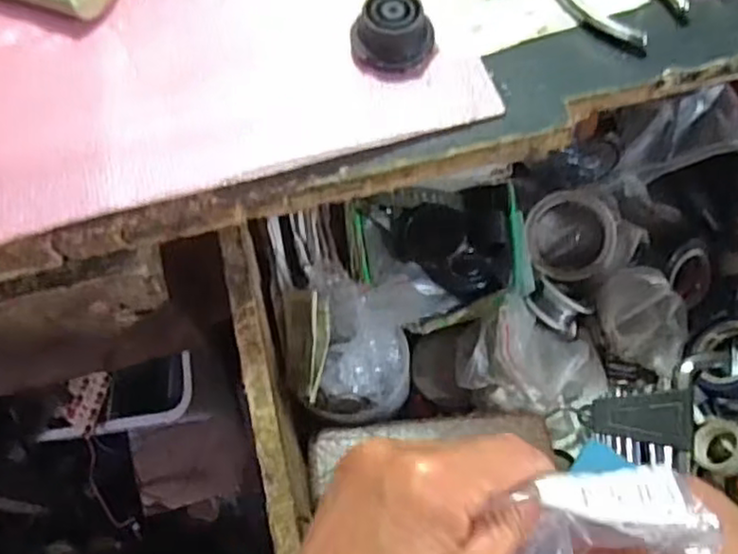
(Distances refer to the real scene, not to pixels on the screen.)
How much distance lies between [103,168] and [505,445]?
21.2cm

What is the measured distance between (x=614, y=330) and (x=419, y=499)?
260mm

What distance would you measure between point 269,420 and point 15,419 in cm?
66.9

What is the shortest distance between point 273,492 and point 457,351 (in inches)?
6.29

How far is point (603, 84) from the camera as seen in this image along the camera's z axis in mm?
328

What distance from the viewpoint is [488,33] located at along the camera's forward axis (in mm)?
342

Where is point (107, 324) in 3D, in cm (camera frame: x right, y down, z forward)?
(-16.6, 3.0, 43.6)

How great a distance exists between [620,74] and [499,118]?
65 mm

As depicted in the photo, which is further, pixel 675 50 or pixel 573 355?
pixel 573 355

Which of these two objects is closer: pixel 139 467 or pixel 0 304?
pixel 0 304

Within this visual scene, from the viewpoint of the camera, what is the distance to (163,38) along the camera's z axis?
35.5 centimetres

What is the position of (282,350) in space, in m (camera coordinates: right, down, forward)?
(-0.054, 0.046, 0.425)

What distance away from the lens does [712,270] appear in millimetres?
460

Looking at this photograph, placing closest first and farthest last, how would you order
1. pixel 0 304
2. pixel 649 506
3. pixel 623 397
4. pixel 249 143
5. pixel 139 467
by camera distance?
pixel 649 506 → pixel 249 143 → pixel 0 304 → pixel 623 397 → pixel 139 467

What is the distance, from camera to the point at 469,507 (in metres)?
0.241

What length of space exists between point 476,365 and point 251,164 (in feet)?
0.658

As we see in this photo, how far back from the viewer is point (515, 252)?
0.445 meters

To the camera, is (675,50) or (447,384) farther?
(447,384)

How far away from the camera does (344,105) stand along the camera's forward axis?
1.071 feet

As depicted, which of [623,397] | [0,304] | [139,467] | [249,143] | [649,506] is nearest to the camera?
[649,506]

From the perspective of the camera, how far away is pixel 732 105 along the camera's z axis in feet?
1.339

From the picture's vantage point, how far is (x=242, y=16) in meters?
0.358

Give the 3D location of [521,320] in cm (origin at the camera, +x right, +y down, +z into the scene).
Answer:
(10.1, 2.9, 44.8)
